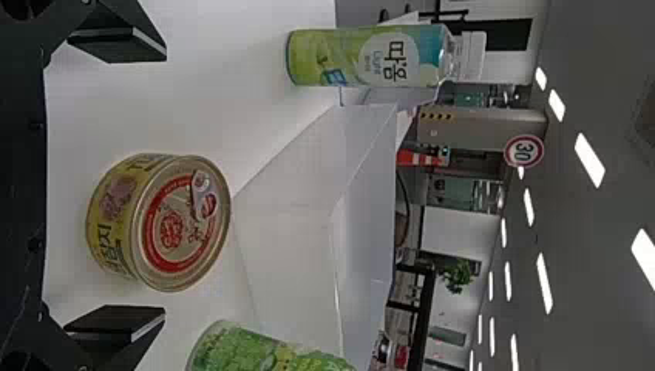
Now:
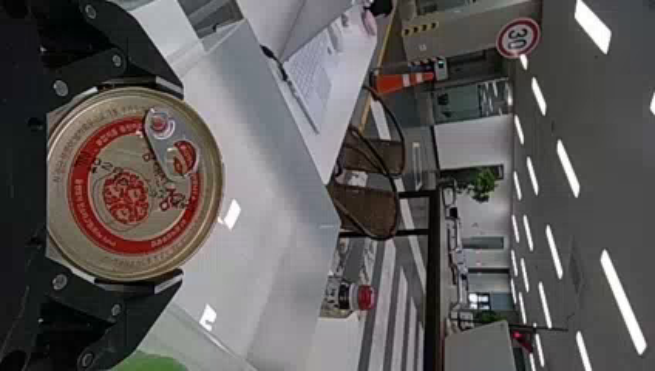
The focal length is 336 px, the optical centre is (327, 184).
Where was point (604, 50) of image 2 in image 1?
[596, 184]
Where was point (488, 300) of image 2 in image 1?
out of view
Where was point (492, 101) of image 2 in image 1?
[482, 198]
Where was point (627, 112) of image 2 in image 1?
[608, 246]
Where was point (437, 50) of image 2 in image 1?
[447, 139]
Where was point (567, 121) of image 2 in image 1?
[551, 239]
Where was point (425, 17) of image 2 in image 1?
[442, 108]
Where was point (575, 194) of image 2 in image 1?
[547, 310]
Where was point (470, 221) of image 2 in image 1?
[438, 310]
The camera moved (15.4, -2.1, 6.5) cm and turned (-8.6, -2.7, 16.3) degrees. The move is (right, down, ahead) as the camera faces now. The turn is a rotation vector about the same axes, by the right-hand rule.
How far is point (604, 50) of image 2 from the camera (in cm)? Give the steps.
In image 1: (596, 184)
Lens distortion: small
Corrected for the turn = (596, 184) rotated by (8.6, 2.7, -16.3) degrees = (612, 49)
Disparity in x = 612 − 604 = 8 px, too small to triangulate
Depth ≈ 383.8 cm
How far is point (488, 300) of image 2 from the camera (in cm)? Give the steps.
In image 1: out of view, so can't triangulate
Depth ≈ 771.7 cm
